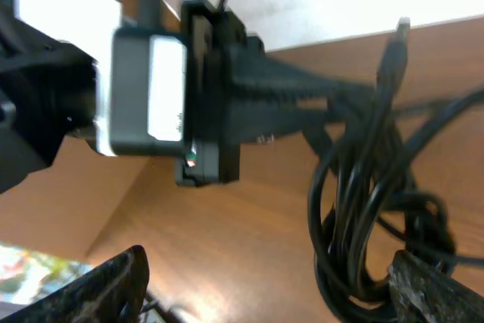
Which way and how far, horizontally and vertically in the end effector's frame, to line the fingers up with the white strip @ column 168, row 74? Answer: Shift 3.7 centimetres left and 5.6 centimetres up.
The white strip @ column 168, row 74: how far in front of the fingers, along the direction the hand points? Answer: Looks like 3.4 centimetres.
